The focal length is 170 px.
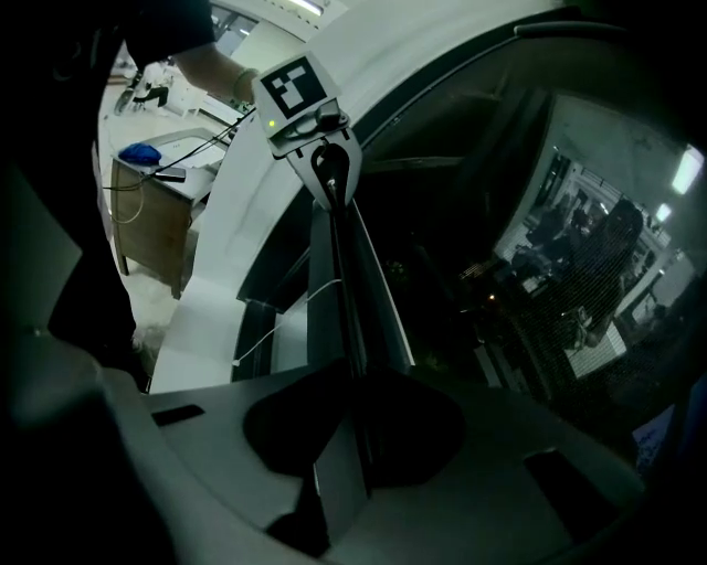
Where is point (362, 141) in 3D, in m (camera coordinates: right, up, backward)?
(0.021, 0.328, -0.337)

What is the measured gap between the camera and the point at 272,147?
0.528 feet

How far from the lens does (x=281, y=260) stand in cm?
59.5

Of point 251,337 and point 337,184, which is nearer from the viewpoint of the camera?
point 337,184

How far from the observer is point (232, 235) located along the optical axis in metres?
0.508

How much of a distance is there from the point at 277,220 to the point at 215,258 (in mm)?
343

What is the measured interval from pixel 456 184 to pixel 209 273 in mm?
1003

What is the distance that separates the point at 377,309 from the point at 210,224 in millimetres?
638

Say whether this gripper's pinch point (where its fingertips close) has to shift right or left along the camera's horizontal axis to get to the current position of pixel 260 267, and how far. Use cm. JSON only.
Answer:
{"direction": "left", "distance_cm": 36.5}

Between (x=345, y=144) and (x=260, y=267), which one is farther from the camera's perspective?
(x=260, y=267)

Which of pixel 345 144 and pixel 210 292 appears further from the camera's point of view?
pixel 210 292

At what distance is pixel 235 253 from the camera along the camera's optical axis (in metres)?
0.567

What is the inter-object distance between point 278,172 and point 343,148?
0.309 metres

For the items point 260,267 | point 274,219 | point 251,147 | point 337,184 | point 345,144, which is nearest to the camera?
point 345,144

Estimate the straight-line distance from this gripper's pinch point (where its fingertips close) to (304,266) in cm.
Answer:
55.4

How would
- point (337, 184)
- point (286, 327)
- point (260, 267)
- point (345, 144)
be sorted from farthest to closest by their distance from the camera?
point (286, 327), point (260, 267), point (337, 184), point (345, 144)

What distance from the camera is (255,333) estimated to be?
2.219 ft

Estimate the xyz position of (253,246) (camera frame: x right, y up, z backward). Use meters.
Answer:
(-0.375, 0.115, -0.562)

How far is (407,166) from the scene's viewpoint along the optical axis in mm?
372

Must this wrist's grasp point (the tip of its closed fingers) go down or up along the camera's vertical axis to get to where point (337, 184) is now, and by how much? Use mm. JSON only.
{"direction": "up", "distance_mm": 194}

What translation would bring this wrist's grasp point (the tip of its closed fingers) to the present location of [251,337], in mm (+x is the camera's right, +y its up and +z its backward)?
(-455, -216, -550)

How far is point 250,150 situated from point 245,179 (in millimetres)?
83

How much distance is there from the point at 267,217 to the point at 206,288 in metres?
0.507

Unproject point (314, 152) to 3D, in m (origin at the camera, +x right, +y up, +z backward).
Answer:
(-0.052, 0.161, -0.183)

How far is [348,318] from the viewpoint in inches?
5.18

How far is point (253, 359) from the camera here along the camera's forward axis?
0.606m

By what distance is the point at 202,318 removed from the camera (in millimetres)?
580
